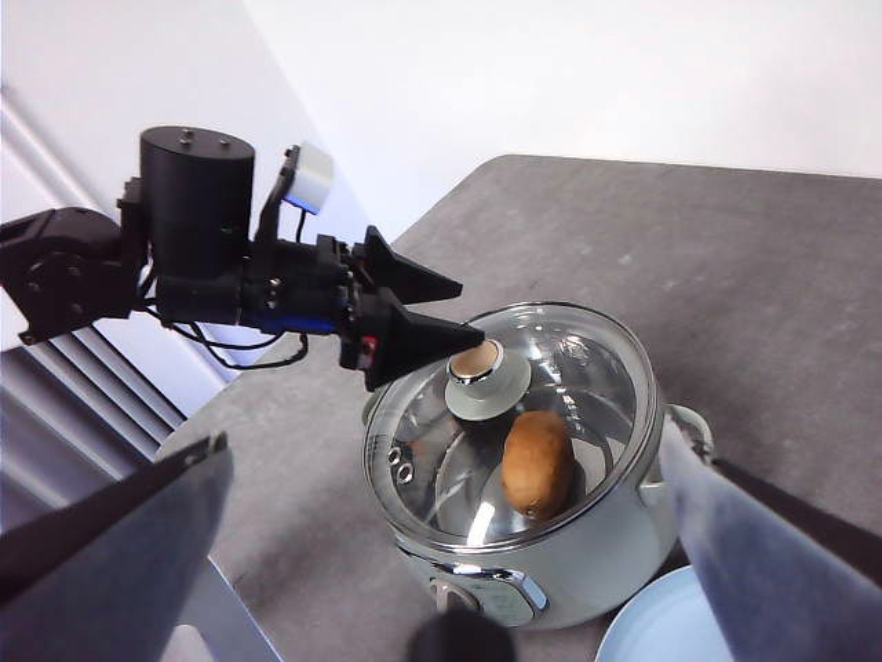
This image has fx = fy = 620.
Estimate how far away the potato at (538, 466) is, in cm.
50.6
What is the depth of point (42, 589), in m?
0.075
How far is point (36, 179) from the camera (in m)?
1.262
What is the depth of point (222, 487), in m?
0.123
